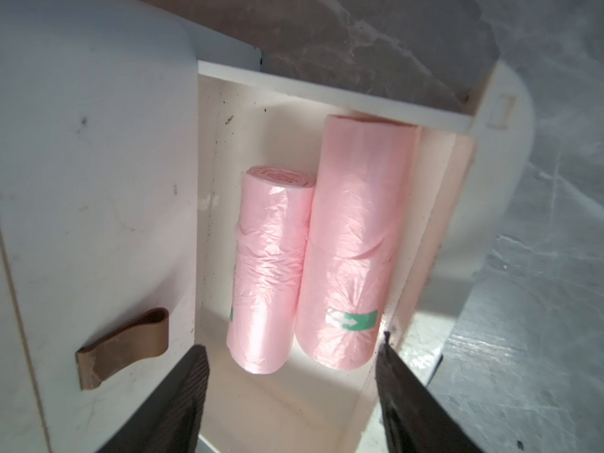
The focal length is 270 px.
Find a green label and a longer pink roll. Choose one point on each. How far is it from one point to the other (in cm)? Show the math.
Green label: pixel (351, 320), depth ≈ 14.6 cm
Longer pink roll: pixel (355, 227), depth ≈ 13.2 cm
Offset across the image ≈ 4.8 cm
Depth offset = 14.6 − 13.2 = 1.4 cm
Total distance = √(offset across the image² + depth offset²) = √(4.8² + 1.4²) = 5.0 cm
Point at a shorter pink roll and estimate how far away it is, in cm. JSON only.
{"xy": [270, 262], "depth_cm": 16.2}
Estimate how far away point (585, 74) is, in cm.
12.1
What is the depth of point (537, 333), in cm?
15.2
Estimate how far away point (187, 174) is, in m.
0.137
